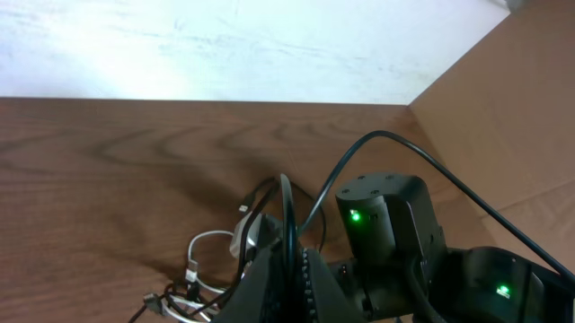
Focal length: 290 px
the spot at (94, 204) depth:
39.7 cm
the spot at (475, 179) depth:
82.7 cm
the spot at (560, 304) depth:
18.4 cm
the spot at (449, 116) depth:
87.0 cm
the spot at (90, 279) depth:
35.3 cm
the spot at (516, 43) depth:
71.8 cm
